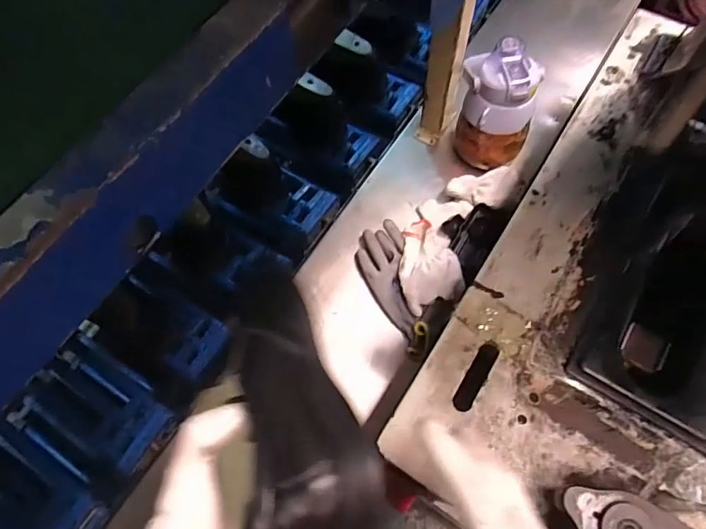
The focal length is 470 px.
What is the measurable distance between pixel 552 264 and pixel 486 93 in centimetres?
27.2

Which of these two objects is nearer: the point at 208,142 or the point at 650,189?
the point at 208,142

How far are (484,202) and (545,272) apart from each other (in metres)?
0.217

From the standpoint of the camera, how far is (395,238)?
693 mm

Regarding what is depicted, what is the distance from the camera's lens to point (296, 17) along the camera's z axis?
0.383 meters

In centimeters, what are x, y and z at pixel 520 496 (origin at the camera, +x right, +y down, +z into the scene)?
(11.0, 15.2, 30.7)

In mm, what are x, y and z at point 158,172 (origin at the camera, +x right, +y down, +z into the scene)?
(-134, -64, 324)

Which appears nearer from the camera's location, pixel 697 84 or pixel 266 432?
pixel 697 84

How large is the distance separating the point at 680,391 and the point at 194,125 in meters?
0.529

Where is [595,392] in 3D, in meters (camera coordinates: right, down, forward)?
(0.245, 0.129, 0.474)

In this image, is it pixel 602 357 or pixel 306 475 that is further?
pixel 602 357

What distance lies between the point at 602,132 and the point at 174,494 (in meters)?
0.634

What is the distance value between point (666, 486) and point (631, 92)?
0.501m

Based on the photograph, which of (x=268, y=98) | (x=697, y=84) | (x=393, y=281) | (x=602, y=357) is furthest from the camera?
(x=393, y=281)

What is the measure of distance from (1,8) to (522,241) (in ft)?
2.404

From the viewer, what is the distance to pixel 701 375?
0.485 m

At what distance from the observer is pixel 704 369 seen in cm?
48.6

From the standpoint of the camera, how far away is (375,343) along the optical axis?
660 mm

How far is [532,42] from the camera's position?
0.913 m

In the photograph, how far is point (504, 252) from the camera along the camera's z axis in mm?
551

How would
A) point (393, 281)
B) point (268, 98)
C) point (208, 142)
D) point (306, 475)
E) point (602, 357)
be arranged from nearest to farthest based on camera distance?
point (306, 475)
point (208, 142)
point (268, 98)
point (602, 357)
point (393, 281)

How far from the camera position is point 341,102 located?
983 mm

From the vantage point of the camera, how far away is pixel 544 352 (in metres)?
0.494
